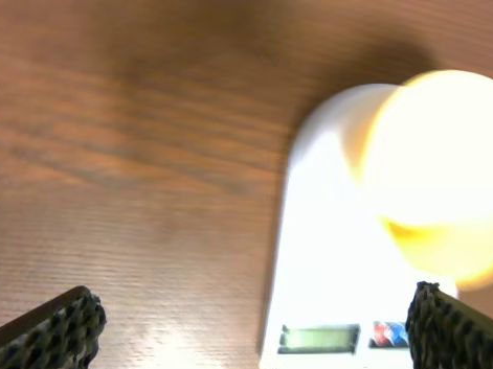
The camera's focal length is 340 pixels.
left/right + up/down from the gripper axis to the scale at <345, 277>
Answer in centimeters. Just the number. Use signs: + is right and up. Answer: 6.5, -9.3
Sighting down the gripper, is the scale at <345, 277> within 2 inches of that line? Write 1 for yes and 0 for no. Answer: 0
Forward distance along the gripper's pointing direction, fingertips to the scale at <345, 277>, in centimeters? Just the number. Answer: 12.0
